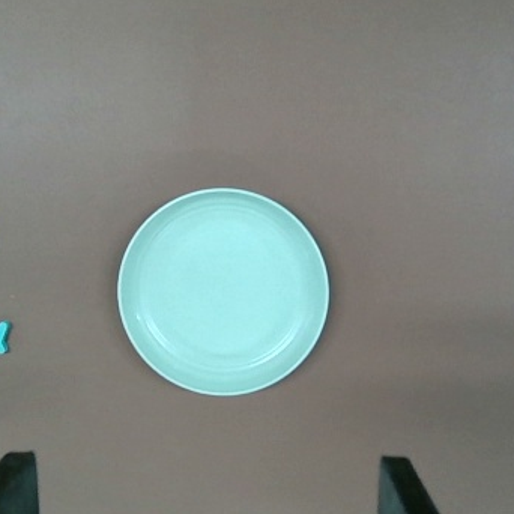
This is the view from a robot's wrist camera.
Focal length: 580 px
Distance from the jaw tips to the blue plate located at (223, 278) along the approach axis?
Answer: 40.6 cm.
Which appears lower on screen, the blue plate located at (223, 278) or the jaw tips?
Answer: The jaw tips.
